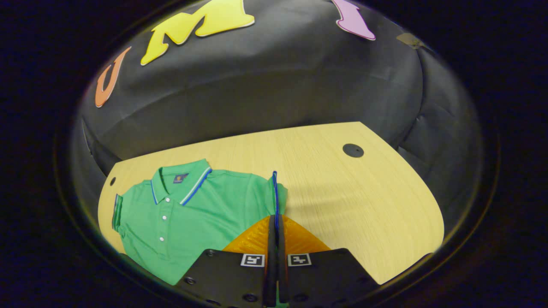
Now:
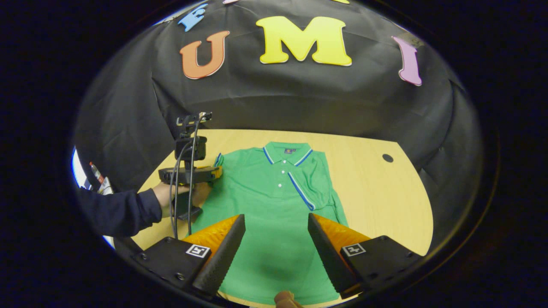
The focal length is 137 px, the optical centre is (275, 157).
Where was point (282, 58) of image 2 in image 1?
[161, 50]
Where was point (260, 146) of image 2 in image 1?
[151, 176]
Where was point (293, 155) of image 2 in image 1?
[183, 185]
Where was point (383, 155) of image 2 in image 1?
[345, 147]
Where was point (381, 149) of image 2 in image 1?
[338, 138]
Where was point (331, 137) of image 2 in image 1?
[248, 137]
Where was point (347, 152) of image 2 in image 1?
[274, 158]
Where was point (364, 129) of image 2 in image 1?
[302, 112]
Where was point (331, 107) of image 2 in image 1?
[233, 91]
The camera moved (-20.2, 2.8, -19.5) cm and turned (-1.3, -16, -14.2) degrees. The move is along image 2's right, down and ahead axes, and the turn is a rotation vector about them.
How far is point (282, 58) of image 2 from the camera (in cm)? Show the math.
In image 1: (161, 50)
Lens distortion: too large to triangulate
Depth ≈ 39.6 cm
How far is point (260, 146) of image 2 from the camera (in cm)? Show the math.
In image 1: (151, 176)
Lens distortion: too large to triangulate
Depth ≈ 54.6 cm
